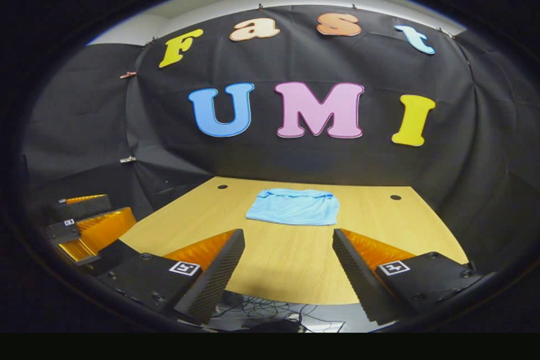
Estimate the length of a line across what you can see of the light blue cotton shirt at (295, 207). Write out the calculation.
True span ≈ 36.6 cm
Edges: (252, 206), (338, 208)
Apparent span = √((338 - 252)² + (208 - 206)²) = 86 px
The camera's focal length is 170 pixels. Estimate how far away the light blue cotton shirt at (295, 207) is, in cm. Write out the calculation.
Distance from the camera = focal length × true span / apparent span = 170 × 36.6 / 86 = 72.3 cm
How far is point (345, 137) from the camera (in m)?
0.716
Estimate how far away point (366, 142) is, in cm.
71.3
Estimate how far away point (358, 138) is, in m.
0.708
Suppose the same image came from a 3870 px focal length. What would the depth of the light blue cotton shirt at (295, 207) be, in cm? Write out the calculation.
Distance from the camera = focal length × true span / apparent span = 3870 × 36.6 / 86 = 1647.0 cm
